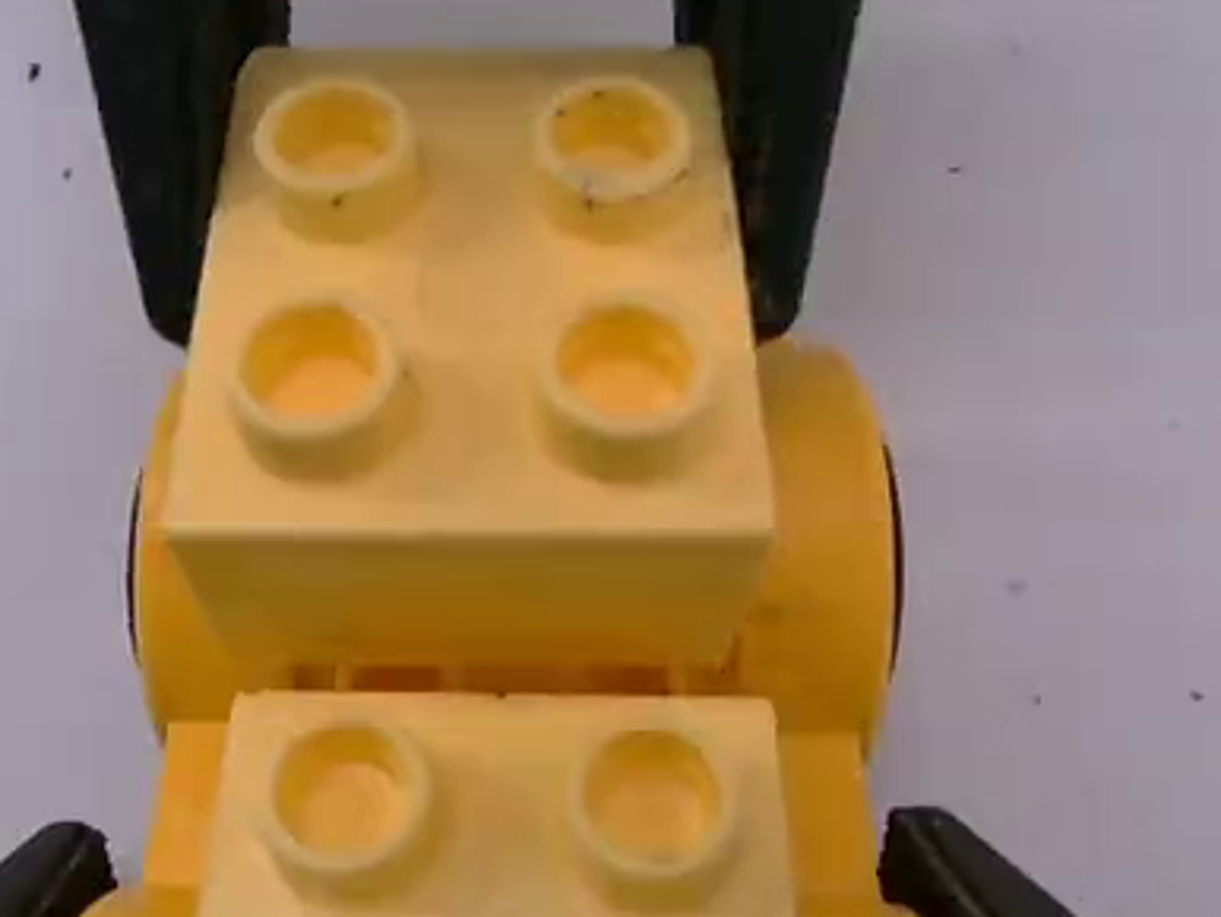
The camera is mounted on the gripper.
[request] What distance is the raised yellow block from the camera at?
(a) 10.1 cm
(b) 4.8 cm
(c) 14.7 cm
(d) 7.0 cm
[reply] d
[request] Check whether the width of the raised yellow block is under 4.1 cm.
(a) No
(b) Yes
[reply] b
